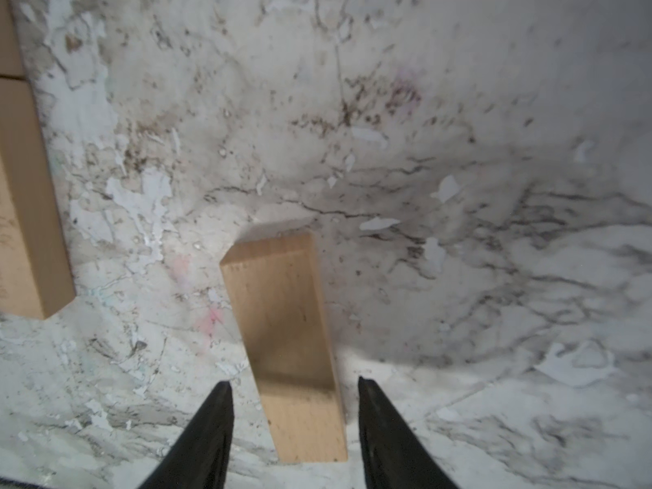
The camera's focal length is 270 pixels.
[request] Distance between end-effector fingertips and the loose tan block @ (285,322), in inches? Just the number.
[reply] 1.1
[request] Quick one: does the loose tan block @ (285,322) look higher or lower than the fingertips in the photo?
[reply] higher
